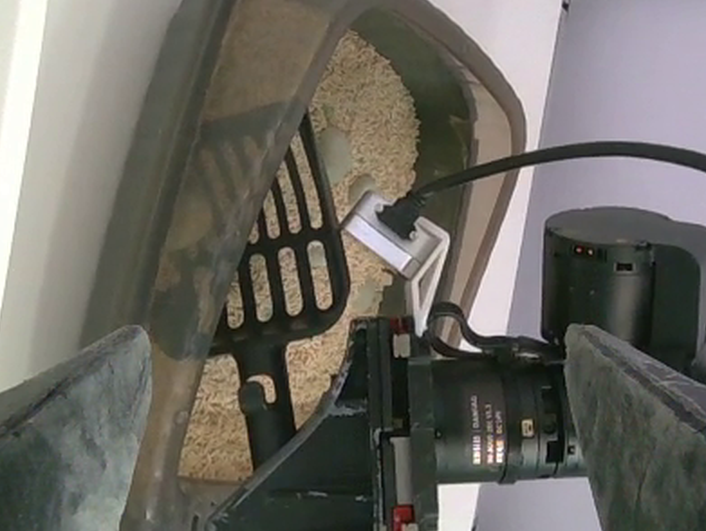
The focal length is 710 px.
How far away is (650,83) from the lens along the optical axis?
76.2cm

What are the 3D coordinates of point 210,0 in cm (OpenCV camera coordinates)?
(-6.4, -11.9, 31.6)

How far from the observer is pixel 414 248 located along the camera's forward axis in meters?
0.314

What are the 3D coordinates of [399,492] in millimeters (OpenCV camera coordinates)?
(20, 95, 295)

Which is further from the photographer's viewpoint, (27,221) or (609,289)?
(27,221)

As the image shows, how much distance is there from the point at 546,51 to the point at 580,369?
2.116 ft

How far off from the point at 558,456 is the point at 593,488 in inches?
6.88

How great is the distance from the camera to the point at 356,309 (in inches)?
19.21

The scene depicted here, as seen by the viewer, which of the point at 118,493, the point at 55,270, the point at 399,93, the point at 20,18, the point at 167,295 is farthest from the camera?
the point at 399,93

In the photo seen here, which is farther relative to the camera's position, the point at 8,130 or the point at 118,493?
the point at 8,130

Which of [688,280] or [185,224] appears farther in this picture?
[185,224]

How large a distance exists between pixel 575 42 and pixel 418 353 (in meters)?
0.646

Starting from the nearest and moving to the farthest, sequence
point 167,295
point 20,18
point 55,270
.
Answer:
point 20,18
point 167,295
point 55,270

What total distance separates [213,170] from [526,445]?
17.9cm

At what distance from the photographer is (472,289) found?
0.480 m

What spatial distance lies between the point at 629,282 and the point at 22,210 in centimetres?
26.4

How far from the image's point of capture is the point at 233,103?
310mm

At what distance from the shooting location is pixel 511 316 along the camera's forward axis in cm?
78.2

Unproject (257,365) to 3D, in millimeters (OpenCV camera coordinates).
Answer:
(-46, 49, 343)

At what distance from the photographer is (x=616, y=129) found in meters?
0.781

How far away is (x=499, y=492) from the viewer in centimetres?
83.9

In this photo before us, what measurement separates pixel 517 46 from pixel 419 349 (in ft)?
1.524

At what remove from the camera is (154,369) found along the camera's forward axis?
30.5cm
